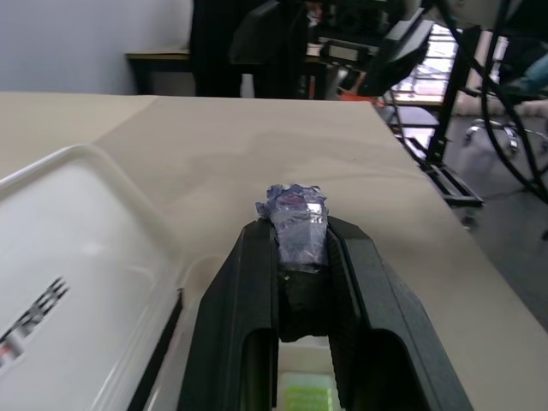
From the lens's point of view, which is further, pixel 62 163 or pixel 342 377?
pixel 62 163

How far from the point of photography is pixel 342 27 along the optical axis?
8.45 inches

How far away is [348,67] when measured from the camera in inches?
8.91

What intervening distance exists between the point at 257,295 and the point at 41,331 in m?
0.126

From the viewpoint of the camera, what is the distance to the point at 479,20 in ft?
0.826

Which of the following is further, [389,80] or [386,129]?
[386,129]

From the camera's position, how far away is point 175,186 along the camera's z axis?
324mm

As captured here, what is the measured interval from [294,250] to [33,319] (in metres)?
0.125

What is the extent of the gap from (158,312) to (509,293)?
21.2 centimetres

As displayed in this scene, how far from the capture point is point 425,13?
0.729 ft

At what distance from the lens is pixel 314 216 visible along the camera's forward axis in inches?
3.45

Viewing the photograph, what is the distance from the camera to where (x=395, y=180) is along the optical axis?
347 mm

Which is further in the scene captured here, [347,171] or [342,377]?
[347,171]

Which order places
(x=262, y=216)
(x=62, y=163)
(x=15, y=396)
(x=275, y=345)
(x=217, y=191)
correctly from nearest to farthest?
(x=275, y=345)
(x=262, y=216)
(x=15, y=396)
(x=62, y=163)
(x=217, y=191)

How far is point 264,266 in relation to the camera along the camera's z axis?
0.068 m

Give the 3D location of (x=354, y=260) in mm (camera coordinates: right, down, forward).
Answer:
(17, 11, 70)

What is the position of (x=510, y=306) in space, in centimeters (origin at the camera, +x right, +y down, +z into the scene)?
(14.1, 5.9, 19.6)

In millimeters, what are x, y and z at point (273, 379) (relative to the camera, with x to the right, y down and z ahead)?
(0, 33, 64)

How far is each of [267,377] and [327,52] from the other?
0.217 meters

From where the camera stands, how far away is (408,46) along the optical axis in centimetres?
20.4

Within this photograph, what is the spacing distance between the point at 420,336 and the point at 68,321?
15.1 centimetres

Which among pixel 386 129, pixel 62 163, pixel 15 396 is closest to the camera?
pixel 15 396
